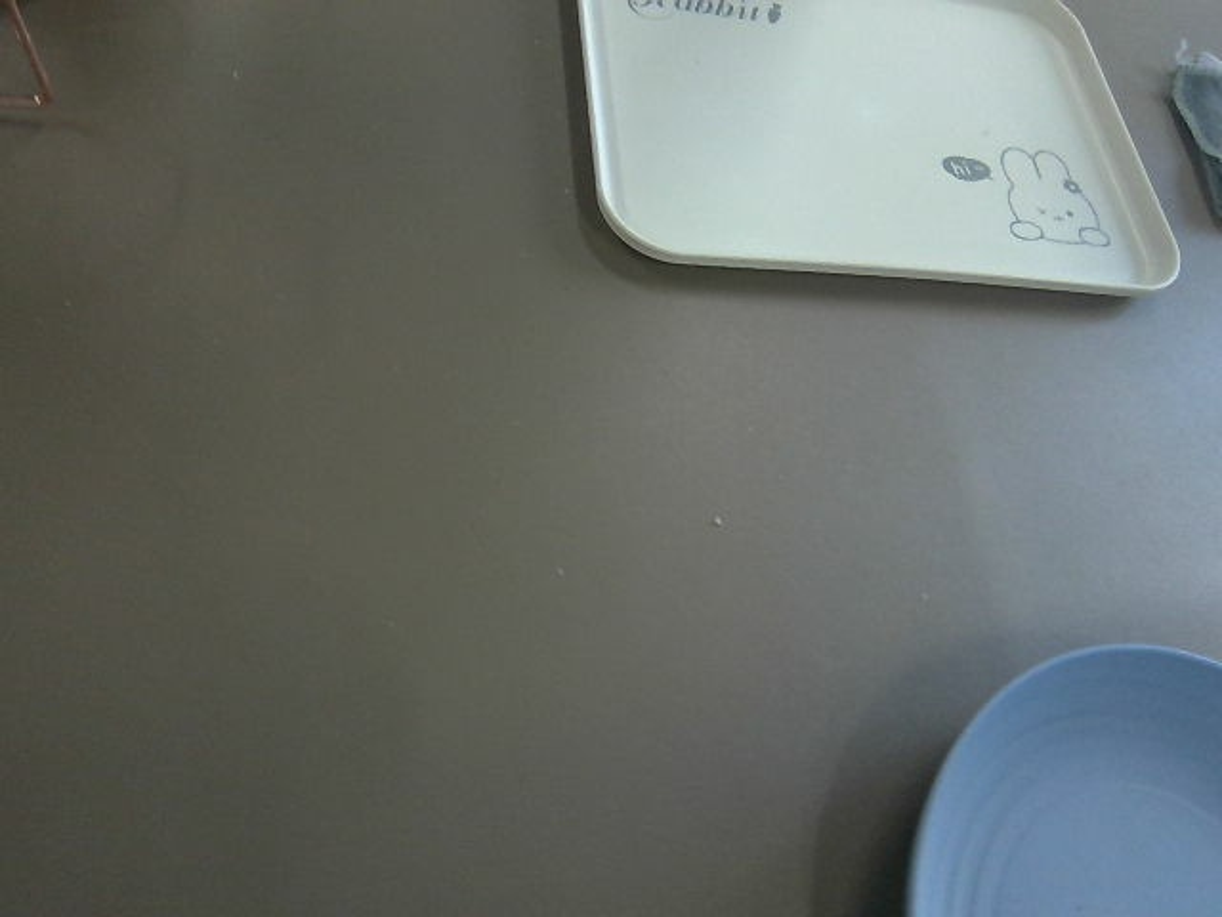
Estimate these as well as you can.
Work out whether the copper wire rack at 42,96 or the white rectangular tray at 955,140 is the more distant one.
white rectangular tray

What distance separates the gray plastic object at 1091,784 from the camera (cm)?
32.7

